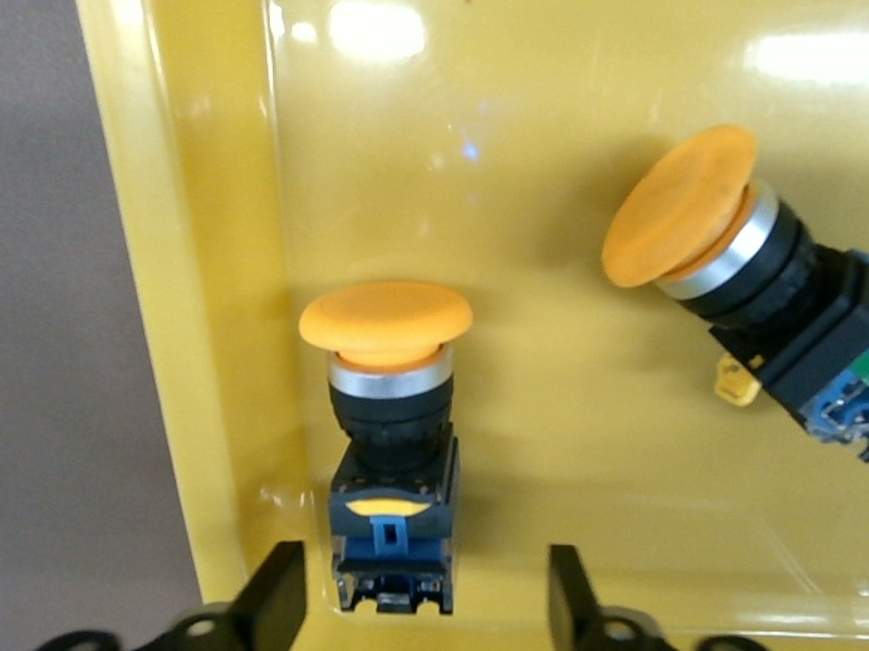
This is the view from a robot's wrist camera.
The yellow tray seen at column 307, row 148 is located 0.117 metres from the end effector's fingertips.
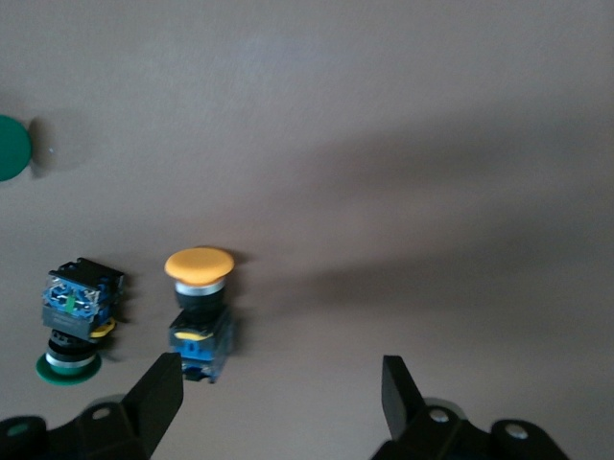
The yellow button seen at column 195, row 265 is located 0.084 metres from the end effector's fingertips.
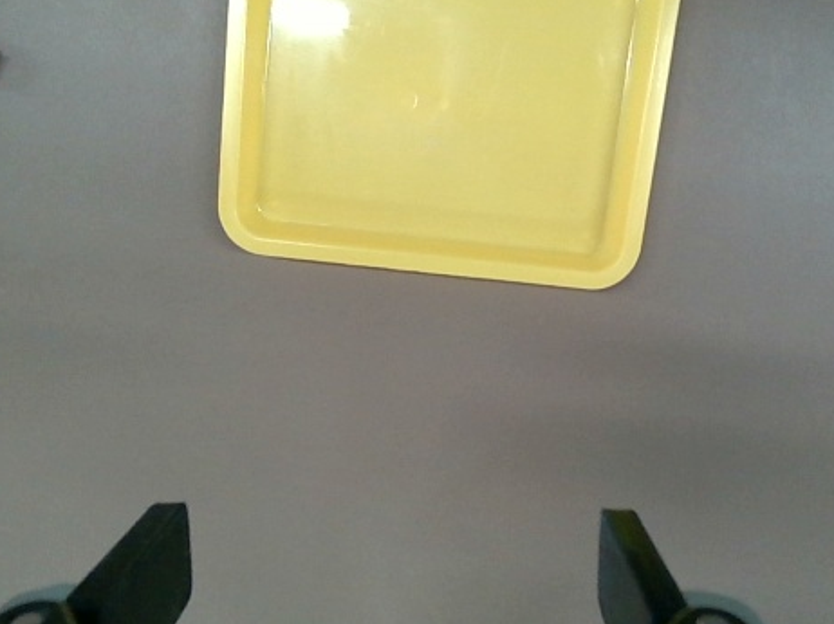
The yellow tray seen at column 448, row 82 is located 0.443 metres from the end effector's fingertips.
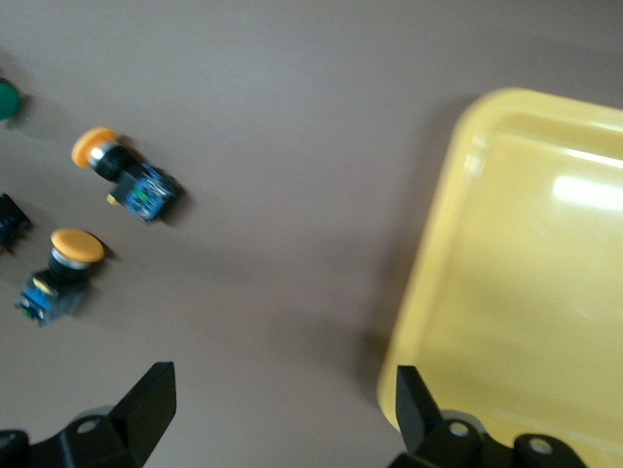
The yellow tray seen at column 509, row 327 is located 0.209 metres from the end effector's fingertips.
